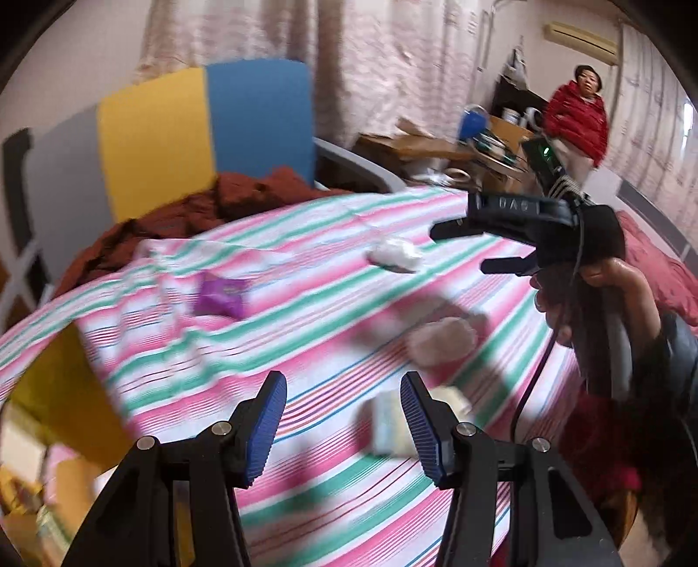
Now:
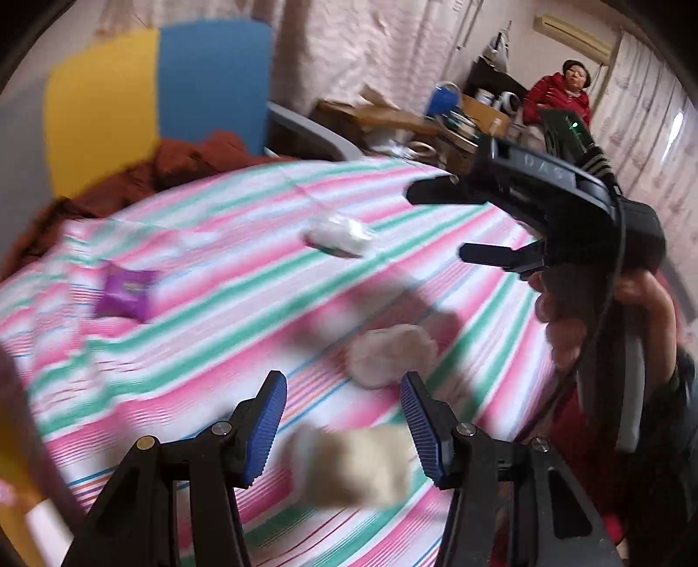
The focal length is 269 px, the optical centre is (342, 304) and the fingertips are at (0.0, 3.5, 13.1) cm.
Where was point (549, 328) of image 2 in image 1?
[547, 316]
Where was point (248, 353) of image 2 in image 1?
[332, 341]
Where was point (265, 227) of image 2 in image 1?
[333, 248]
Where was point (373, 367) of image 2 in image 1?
[428, 350]
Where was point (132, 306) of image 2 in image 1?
[230, 306]
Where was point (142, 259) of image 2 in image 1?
[231, 271]
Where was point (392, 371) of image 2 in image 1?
[443, 353]
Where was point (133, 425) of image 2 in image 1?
[233, 395]
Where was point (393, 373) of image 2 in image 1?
[443, 355]
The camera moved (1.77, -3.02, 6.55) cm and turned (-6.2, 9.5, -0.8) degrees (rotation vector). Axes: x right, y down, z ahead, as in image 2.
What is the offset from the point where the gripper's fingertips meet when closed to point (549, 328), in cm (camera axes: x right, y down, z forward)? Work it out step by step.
Match in image 1: (547, 316)
Lens distortion: too large to triangulate
Depth by eye ≈ 13.0 cm
Right of the camera ≈ 12.9 cm
Down from the camera ≈ 1.5 cm
From the fingertips = (right, down, depth) - fingertips = (12.9, 1.5, 13.0) - (0.0, 3.5, 13.1) = (12.9, -2.0, -0.1) cm
Between the fingers? no
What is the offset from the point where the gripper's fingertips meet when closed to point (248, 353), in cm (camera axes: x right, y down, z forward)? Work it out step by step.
Match in image 1: (332, 341)
Lens distortion: too large to triangulate
Depth by eye ≈ 20.0 cm
Right of the camera ≈ -7.4 cm
Down from the camera ≈ 3.8 cm
From the fingertips = (right, down, depth) - fingertips = (-7.4, 3.8, 20.0) - (0.0, 3.5, 13.1) = (-7.4, 0.3, 6.9) cm
Between the fingers? no
